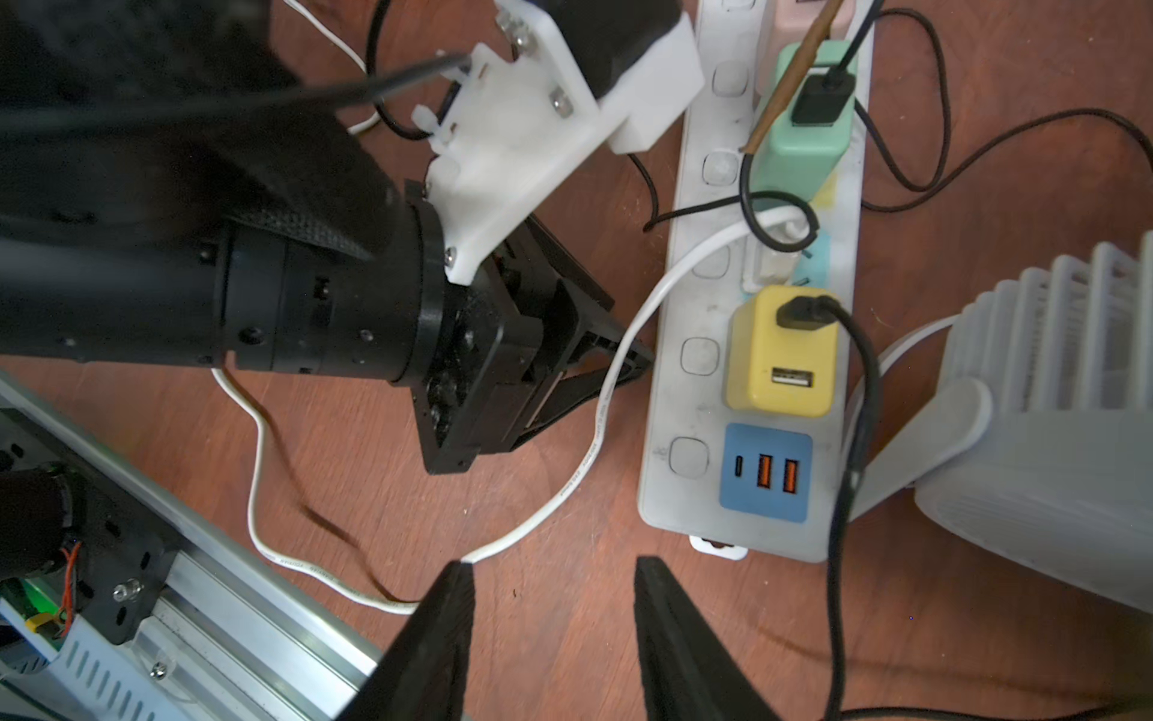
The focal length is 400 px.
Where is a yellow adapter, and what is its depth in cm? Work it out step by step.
Pixel: (782, 362)
Edge pixels: (778, 413), (788, 286)
Size in the image = √((788 - 778)² + (413 - 286)²) = 127 px
True size ≈ 4.2 cm
Distance from the camera = focal length × true size / size in the image = 400 × 4.2 / 127 = 13.2 cm
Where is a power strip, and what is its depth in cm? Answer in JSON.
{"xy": [694, 499], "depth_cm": 17.9}
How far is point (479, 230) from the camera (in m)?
0.115
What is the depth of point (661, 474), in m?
0.183
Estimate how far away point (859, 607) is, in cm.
18.3
